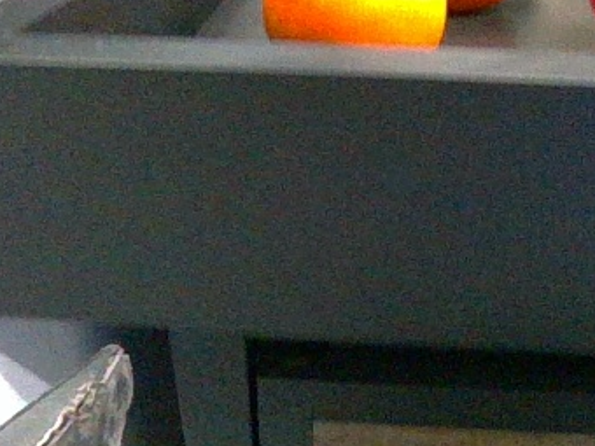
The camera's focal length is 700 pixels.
The z-distance from the camera to the shelf seen at (399, 205) is 19 cm.
The z-distance from the camera to the surface at (154, 186) is 20 cm.
The z-distance from the camera to the surface at (186, 140) is 19 cm.
